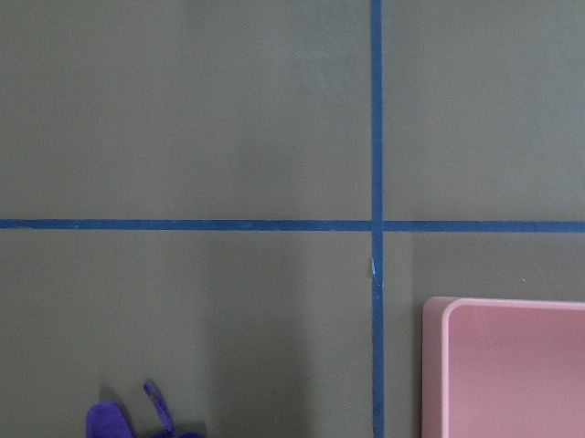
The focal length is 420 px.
Q1. Checking: how far is pixel column 25, row 119 from pixel column 525, row 125, in metres?
A1. 0.482 m

Q2. Depth of pixel column 90, row 168 from the viewer, in metres?
A2. 0.414 m

Q3. Length of the straight line joining pixel column 90, row 168 and pixel column 247, row 63, in metres?
A3. 0.184 m

Q4. How far does the camera sit from pixel column 244, row 318, in metres?
A4. 0.392 m

Q5. Estimate the camera's range to pixel column 197, row 323. In metres, please.
A5. 0.395 m

Q6. Roughly how far is pixel column 173, row 397 from pixel column 197, row 323 in the actual scene, in metres?
A6. 0.072 m

Q7. I need to know: is pixel column 525, row 125 over 0.2 m from the camera? Write 1 for yes and 0 for no.
A7. 1

